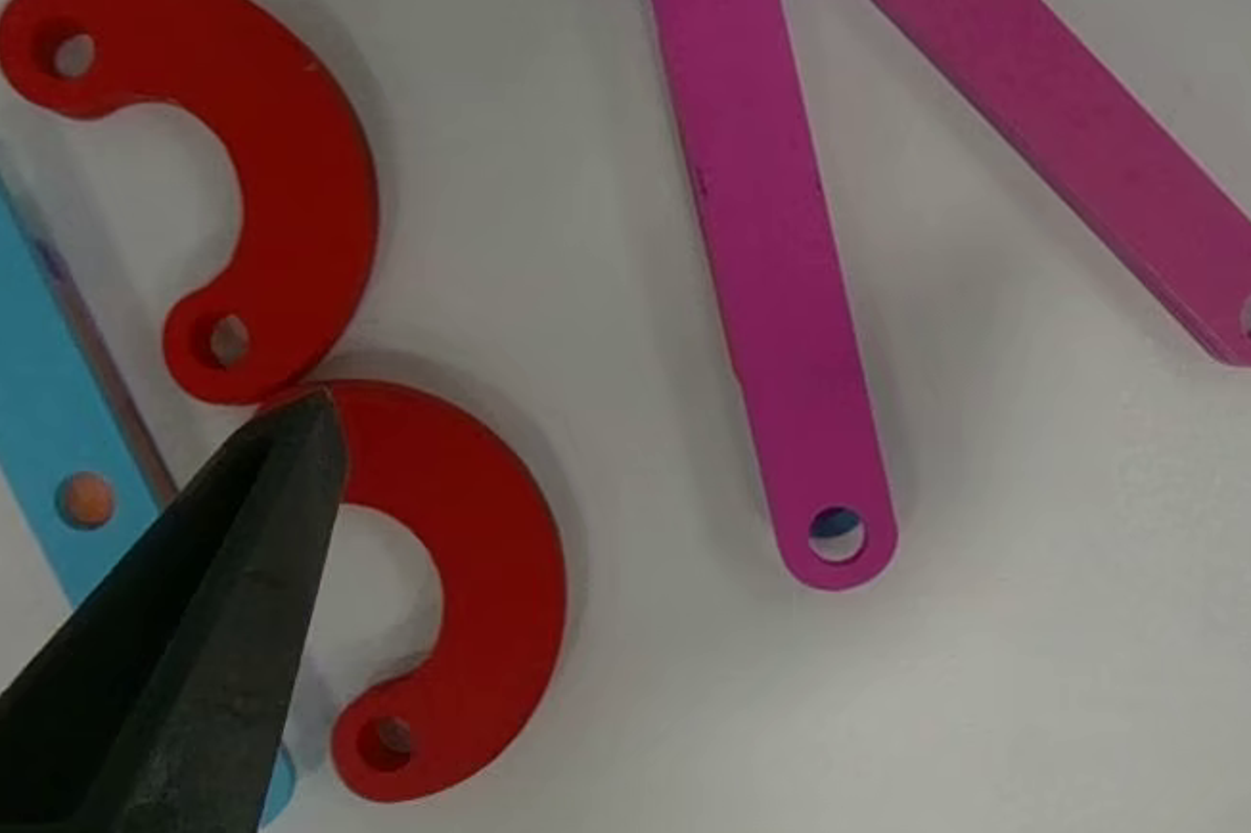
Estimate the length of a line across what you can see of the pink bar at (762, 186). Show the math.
Physical span ≈ 2.0 cm
Edges: (696, 201), (818, 174)
Apparent span = √((818 − 696)² + (201 − 174)²) = 125 px
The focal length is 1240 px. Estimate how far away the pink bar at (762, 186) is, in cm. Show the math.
Depth = focal length × physical span / apparent span = 1240 × 2.0 / 125 = 19.8 cm
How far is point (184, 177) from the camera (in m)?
0.20
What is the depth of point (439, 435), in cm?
20.0
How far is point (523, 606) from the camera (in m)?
0.20
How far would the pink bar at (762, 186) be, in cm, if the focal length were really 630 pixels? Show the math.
Depth = focal length × physical span / apparent span = 630 × 2.0 / 125 = 10.1 cm
